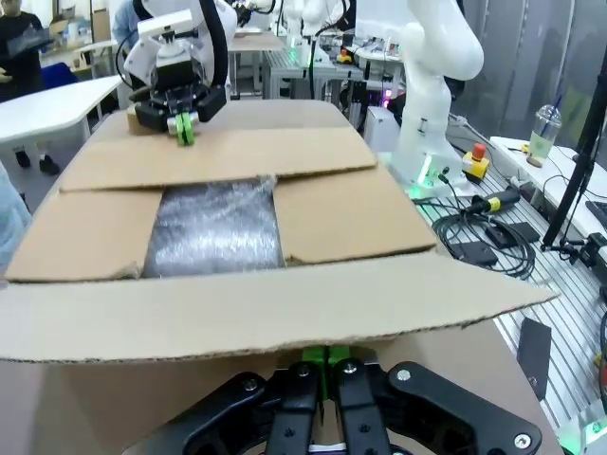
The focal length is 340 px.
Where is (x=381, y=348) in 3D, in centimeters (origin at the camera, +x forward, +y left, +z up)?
(30.2, -7.5, -10.9)

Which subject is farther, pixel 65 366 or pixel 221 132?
pixel 221 132

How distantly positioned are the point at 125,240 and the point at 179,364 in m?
0.117

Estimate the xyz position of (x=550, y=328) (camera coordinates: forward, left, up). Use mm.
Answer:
(469, -433, -169)

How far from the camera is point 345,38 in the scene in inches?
91.66

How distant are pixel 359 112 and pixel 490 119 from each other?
2019mm

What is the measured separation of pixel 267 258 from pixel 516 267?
0.519 meters

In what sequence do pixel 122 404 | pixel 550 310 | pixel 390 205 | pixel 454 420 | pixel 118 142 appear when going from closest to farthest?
pixel 454 420
pixel 122 404
pixel 390 205
pixel 118 142
pixel 550 310

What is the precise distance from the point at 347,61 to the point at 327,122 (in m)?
1.766

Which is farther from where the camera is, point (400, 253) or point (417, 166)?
point (417, 166)

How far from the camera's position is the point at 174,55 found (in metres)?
0.409

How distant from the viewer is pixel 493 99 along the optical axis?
3.146m

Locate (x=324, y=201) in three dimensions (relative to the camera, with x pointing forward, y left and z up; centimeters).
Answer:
(30.3, -2.1, 2.7)

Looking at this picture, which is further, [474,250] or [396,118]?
[396,118]

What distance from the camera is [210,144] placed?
1.247ft

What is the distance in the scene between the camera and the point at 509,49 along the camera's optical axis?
8.671ft

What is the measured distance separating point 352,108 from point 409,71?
157.2 centimetres

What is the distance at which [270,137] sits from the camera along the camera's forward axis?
40.1cm

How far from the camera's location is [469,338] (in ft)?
1.014

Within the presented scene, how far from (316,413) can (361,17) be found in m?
2.497

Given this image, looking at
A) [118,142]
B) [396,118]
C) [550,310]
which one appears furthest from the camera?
[396,118]

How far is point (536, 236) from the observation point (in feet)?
2.228

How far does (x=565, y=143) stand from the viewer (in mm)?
2304
